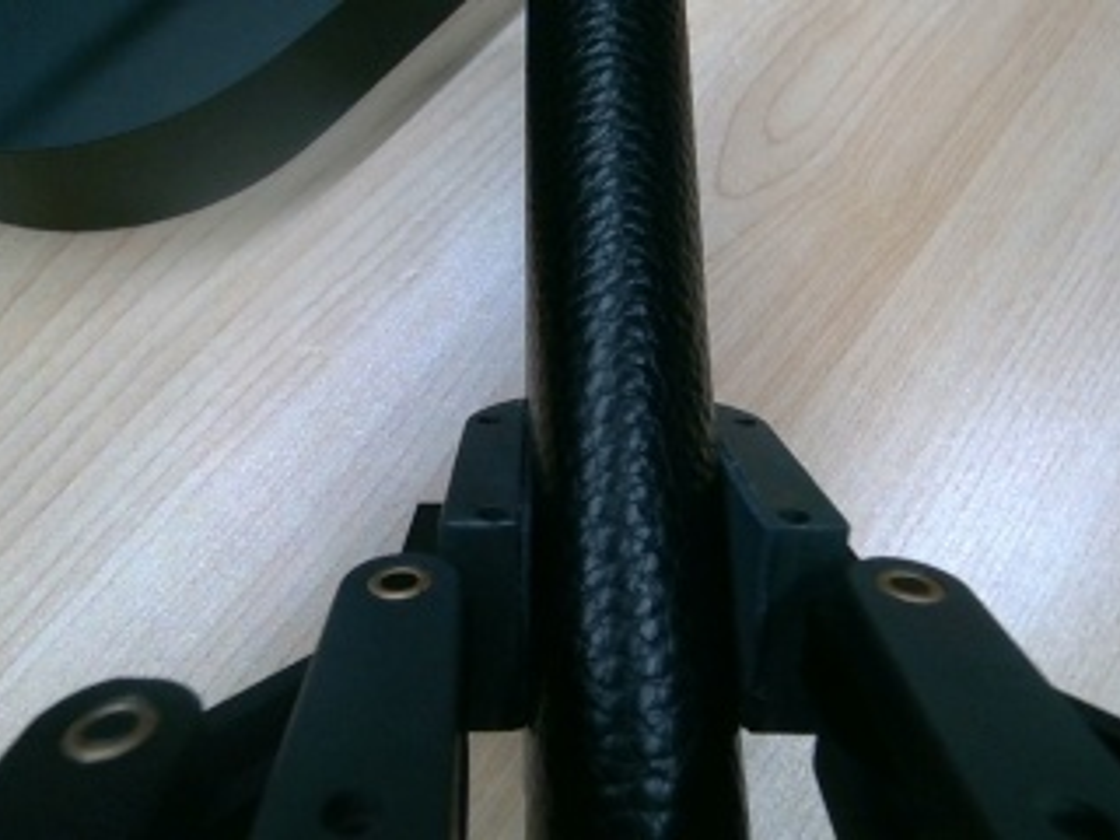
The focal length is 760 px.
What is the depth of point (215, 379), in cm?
17.8
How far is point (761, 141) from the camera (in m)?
0.196
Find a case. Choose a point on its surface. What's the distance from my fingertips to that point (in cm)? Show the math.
Where the fingertips would meet: at (600, 470), depth ~ 11.4 cm
Case: at (617, 264), depth ~ 9.1 cm
Ahead = object depth - fingertip depth = 9.1 - 11.4 = -2.3 cm
Right of the fingertips ~ 0.0 cm
Down from the fingertips ~ -2.6 cm
Straight-line distance = sqrt(ahead**2 + right**2 + down**2) = sqrt((-2.3)**2 + 0.0**2 + (-2.6)**2) = 3.5 cm
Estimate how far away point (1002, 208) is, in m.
0.189
